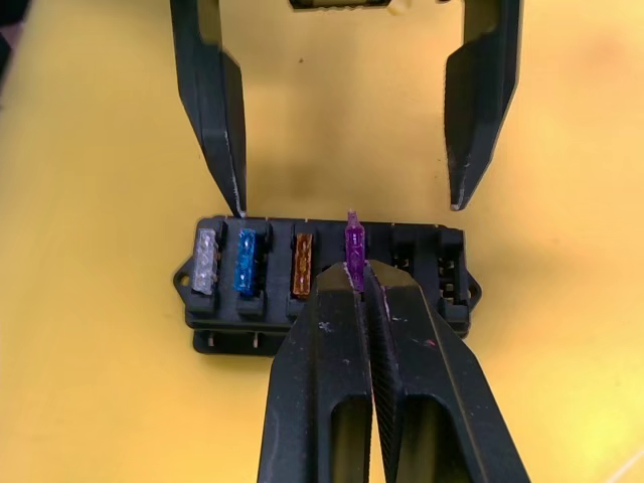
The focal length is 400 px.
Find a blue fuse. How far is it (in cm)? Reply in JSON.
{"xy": [247, 244], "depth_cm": 13.1}
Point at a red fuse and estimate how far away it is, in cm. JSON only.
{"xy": [303, 240], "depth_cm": 13.4}
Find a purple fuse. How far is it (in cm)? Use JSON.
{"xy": [354, 233], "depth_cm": 10.8}
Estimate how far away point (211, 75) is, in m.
0.11
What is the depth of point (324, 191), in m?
0.17
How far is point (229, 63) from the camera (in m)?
0.12
